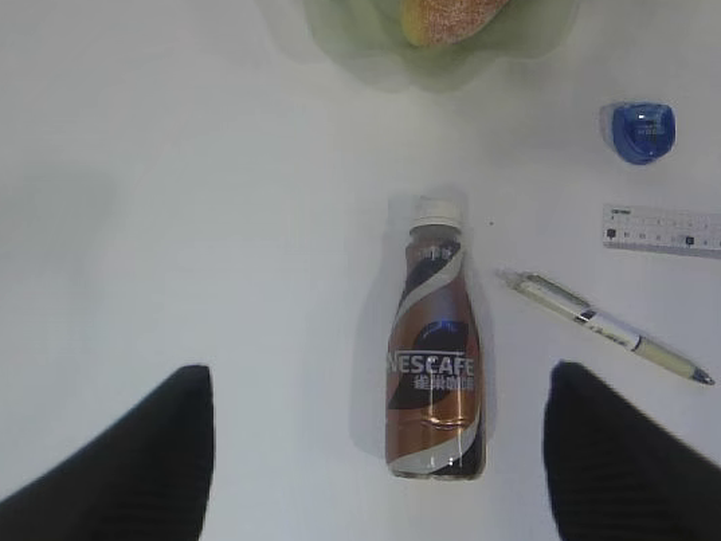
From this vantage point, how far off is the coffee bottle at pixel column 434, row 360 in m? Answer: around 0.375 m
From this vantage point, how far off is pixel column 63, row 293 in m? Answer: around 0.436 m
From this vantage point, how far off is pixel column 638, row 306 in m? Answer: around 0.436 m
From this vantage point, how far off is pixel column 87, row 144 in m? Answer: around 0.447 m
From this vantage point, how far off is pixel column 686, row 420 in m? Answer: around 0.427 m
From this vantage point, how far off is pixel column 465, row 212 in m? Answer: around 0.444 m
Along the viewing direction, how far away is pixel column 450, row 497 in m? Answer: around 0.421 m
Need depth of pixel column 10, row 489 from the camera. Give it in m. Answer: around 0.422 m
